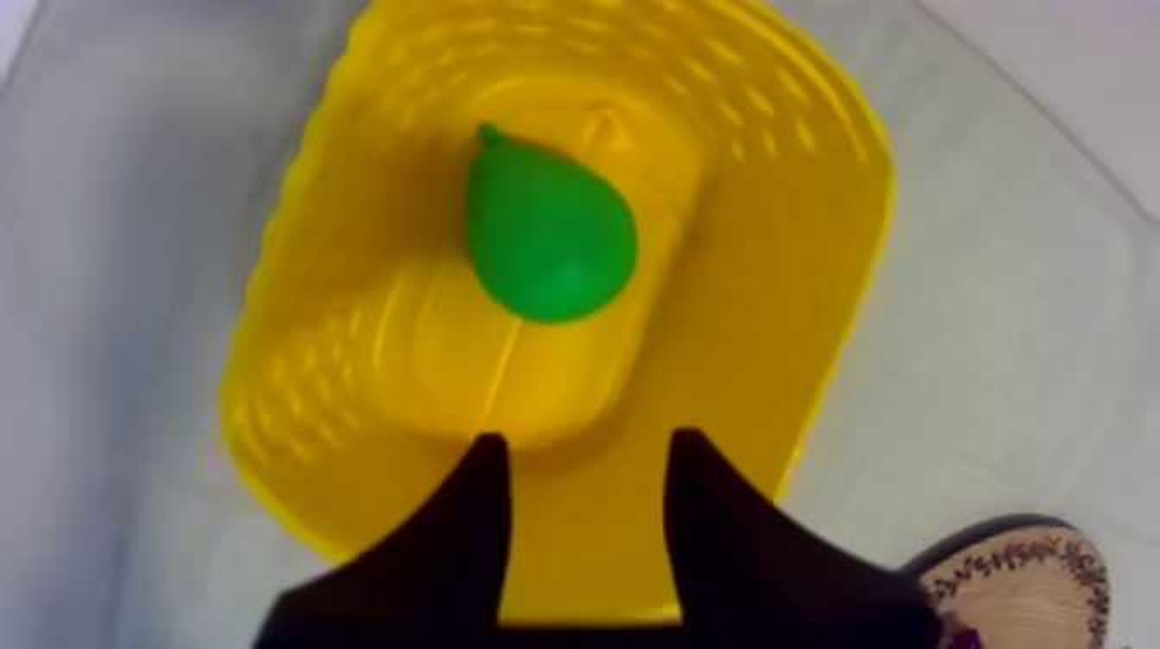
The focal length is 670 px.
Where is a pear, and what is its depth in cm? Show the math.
Location: (549, 218)
Edge pixels: (510, 309), (573, 161)
Size in pixels = sqrt((573 - 510)**2 + (309 - 161)**2) = 161 px
Physical size ~ 6.3 cm
Distance = focal length * physical size / size in pixels = 670 * 6.3 / 161 = 26.2 cm
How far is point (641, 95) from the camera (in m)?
0.286
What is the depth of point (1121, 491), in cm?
36.7
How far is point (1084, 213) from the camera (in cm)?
33.8
